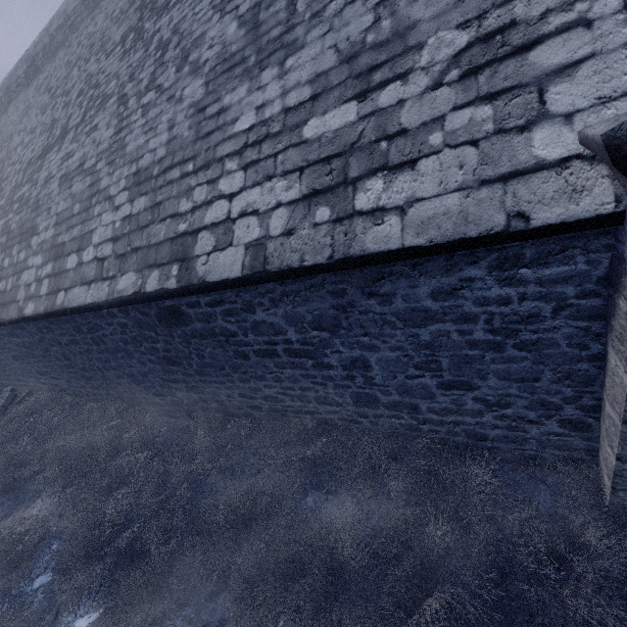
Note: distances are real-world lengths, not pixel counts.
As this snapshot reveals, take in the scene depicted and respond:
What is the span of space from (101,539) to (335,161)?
541 centimetres

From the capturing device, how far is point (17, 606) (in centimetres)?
385

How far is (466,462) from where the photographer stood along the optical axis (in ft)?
10.8

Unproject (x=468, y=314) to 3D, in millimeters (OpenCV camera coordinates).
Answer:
(1270, 12, 2564)

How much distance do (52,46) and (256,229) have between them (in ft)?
39.1

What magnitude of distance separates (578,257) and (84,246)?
20.0ft

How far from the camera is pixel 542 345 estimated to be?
2.48 m

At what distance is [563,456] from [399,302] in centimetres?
229

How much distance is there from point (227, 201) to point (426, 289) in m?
2.23

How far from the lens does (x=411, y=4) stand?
8.49 ft

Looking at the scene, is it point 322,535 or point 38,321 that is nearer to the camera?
point 322,535

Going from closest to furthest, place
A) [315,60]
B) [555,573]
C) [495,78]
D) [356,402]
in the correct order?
1. [495,78]
2. [555,573]
3. [315,60]
4. [356,402]

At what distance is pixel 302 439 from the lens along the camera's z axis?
4.39 metres

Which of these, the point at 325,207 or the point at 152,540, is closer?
the point at 325,207

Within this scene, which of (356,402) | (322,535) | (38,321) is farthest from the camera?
(38,321)

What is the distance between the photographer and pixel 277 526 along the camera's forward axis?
3.43 metres

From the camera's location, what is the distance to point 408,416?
3.60 metres

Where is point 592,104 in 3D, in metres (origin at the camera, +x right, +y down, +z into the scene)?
(1.61, -1.21, 1.81)

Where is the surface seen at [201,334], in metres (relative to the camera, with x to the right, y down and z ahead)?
(-1.50, 0.28, 4.20)

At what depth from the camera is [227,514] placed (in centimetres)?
374

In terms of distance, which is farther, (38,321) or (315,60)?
(38,321)

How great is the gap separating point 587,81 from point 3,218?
1100 cm

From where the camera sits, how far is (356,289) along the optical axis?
2.83m
